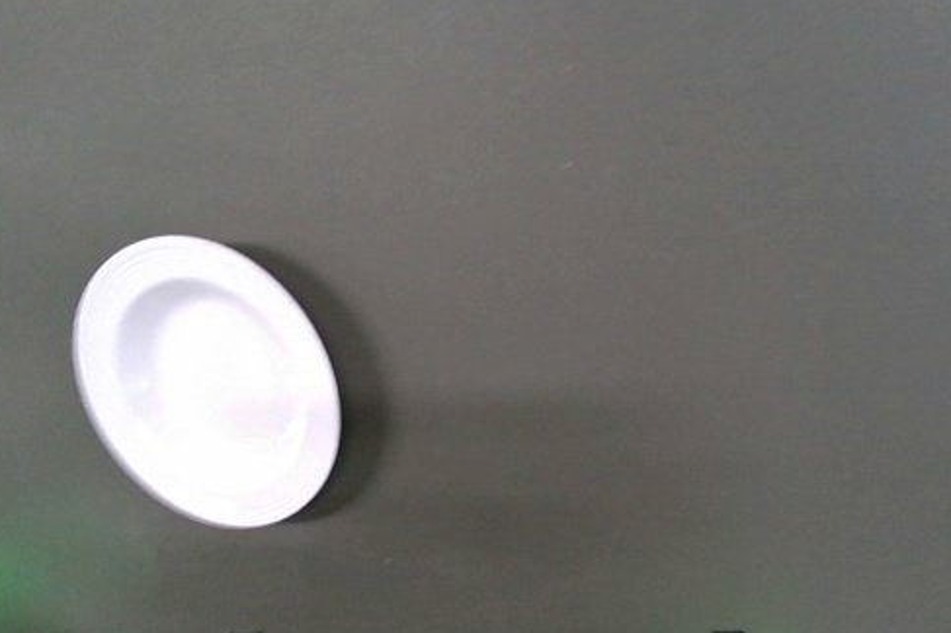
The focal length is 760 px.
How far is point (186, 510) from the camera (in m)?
0.588
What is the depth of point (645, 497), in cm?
50.2
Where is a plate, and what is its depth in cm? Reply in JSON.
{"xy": [202, 364], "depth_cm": 56.5}
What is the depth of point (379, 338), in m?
0.521
